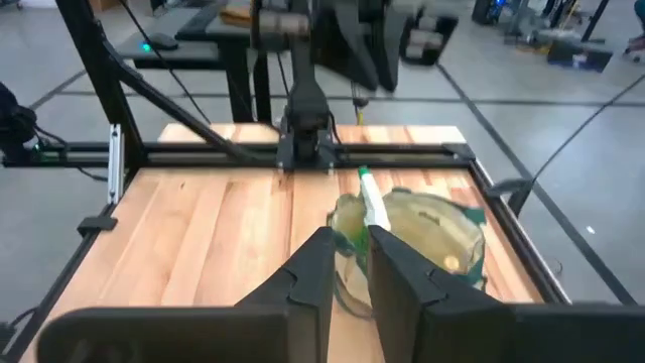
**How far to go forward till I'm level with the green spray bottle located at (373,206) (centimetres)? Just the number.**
28.1

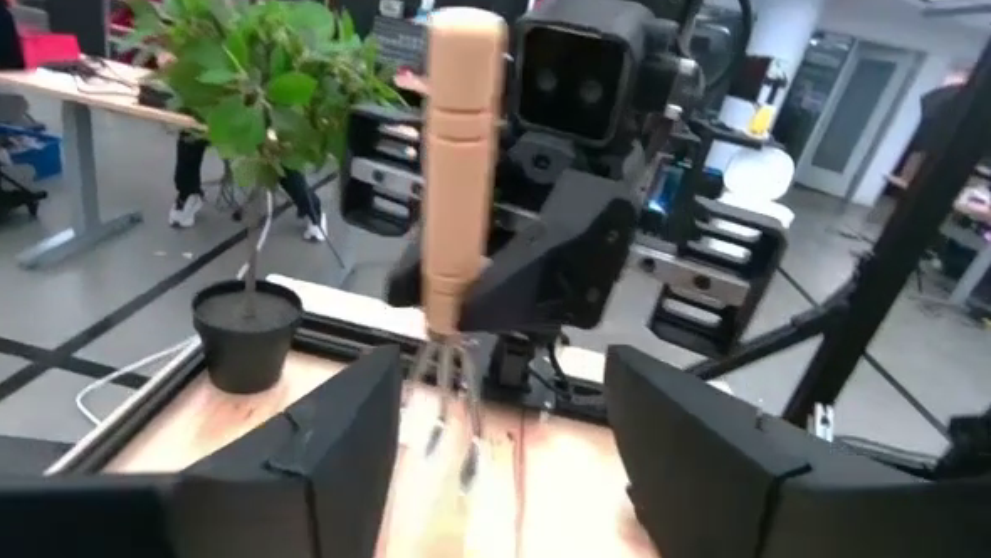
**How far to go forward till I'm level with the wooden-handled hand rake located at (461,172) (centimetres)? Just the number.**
4.1

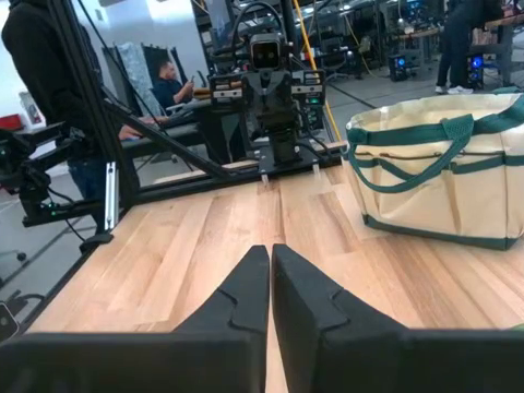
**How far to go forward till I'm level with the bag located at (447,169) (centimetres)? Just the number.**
24.3

